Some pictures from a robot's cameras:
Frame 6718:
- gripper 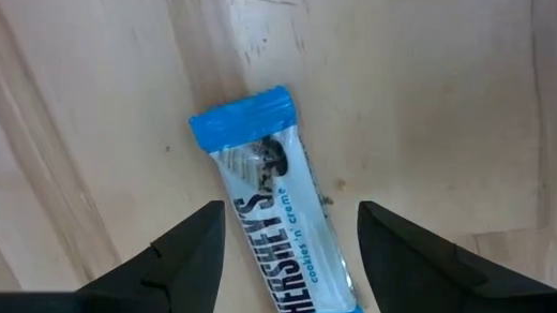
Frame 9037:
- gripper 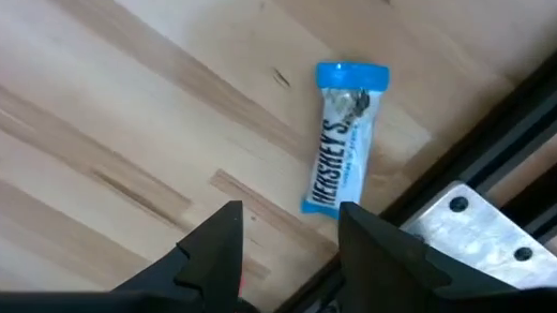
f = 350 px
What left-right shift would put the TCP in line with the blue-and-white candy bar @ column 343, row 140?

2.8 cm to the right

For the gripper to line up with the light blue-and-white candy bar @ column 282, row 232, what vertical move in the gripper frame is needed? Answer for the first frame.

0.8 cm down

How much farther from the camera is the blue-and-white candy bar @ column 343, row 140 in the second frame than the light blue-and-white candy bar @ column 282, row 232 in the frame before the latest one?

5.6 cm

